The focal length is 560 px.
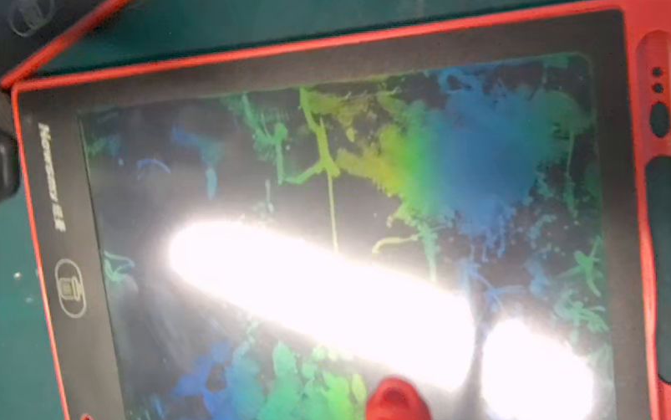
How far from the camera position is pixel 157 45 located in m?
0.194

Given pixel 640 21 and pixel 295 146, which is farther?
pixel 295 146

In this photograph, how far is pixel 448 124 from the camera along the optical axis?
0.164m

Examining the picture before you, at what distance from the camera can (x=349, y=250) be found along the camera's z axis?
0.602 ft

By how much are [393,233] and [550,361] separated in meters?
0.059

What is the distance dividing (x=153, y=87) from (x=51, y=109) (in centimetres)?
4.5

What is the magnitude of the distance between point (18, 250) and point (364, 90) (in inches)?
6.04

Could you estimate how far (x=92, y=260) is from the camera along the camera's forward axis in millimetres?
221

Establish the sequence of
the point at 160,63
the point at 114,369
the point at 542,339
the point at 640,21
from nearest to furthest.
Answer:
the point at 640,21, the point at 542,339, the point at 160,63, the point at 114,369

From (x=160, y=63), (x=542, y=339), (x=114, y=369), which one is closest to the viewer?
(x=542, y=339)

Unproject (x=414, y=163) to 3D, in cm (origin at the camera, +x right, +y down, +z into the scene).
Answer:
(2.5, -1.4, 17.0)

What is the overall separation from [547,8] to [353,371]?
122mm

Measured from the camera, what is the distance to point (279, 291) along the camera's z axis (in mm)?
196

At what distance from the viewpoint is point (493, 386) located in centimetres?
17.6

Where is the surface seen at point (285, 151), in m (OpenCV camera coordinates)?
(-0.015, -0.019, 0.185)

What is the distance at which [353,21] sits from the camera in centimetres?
16.9

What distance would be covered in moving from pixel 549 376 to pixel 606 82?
0.271ft

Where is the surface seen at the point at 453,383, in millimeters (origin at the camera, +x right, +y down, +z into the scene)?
(38, 50, 181)

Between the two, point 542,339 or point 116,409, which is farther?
point 116,409

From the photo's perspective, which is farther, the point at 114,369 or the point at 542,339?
the point at 114,369

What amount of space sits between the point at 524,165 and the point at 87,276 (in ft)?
0.540

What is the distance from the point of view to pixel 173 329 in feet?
0.703

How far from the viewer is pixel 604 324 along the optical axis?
6.31 inches
